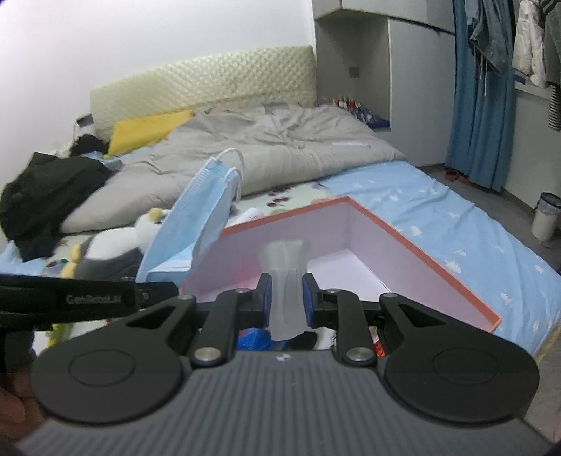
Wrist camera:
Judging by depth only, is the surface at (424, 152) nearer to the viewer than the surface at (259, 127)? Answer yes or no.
No
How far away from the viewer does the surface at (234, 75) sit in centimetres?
173
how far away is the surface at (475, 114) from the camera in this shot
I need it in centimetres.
160
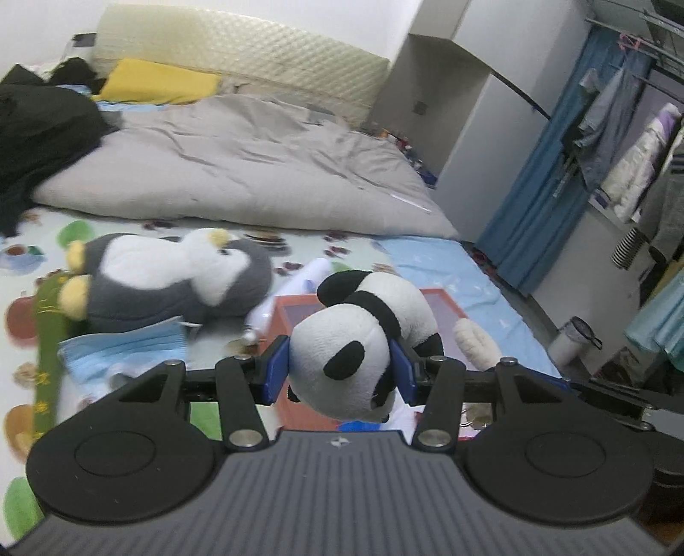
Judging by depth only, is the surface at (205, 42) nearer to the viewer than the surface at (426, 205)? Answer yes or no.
No
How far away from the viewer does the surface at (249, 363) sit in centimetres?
11
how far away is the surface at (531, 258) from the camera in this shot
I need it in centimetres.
208
